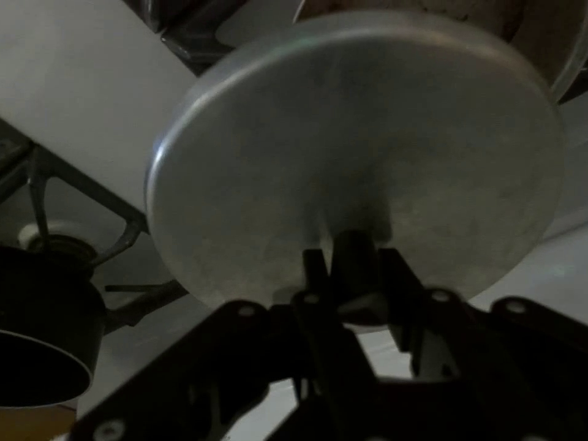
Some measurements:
1. Farther one, the surface at 84,146 or the lid @ 356,143?
The surface at 84,146.
2. Give the depth of the surface at 46,28 relative to the camera.
28.4 cm.
3. Quick one: depth of the surface at 0,58?
29.5 cm.
4. In this picture, how far from the camera is the surface at 162,166?
15.0 cm.
